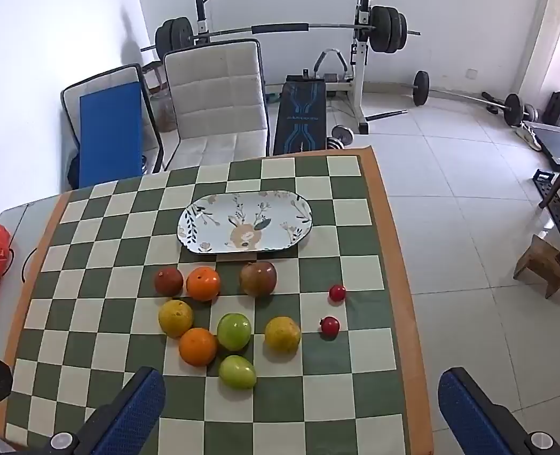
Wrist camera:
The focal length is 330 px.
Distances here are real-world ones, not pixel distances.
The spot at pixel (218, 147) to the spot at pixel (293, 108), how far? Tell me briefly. They're about 0.80 m apart.
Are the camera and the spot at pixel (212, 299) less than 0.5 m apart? no
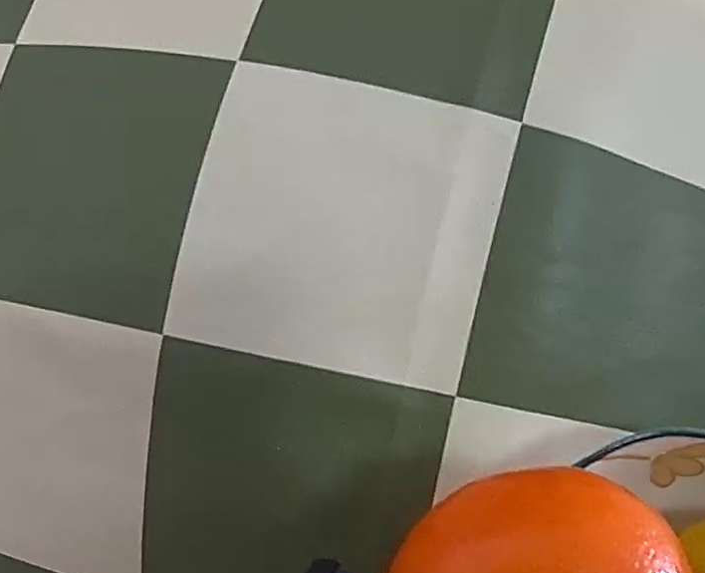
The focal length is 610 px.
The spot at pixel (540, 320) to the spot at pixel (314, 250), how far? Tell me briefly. They're about 0.06 m apart.
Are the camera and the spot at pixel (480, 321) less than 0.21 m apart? yes
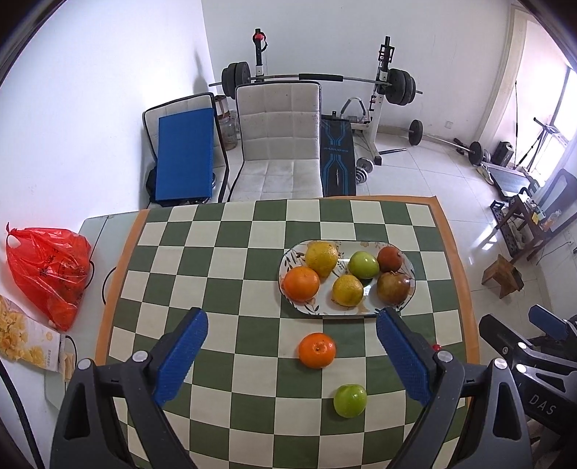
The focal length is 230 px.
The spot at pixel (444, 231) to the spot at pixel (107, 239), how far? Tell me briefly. They're about 0.97 m apart.
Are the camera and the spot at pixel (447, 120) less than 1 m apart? no
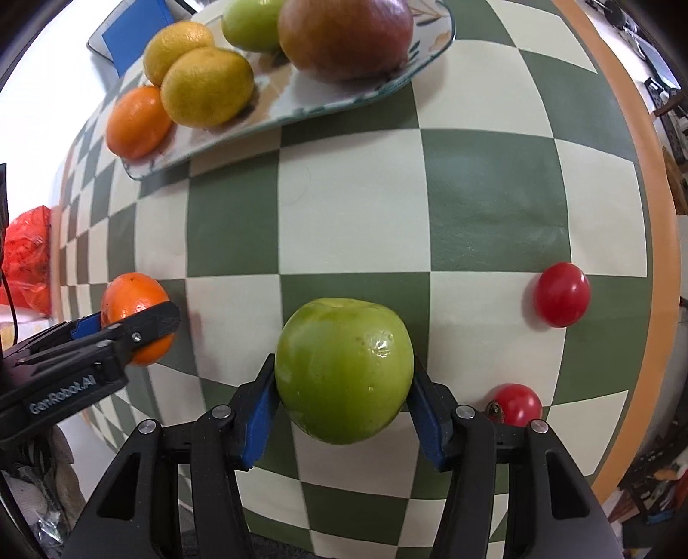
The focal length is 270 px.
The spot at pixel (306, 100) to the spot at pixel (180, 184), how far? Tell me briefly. They're about 0.12 m apart.
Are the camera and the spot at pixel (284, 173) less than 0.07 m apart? no
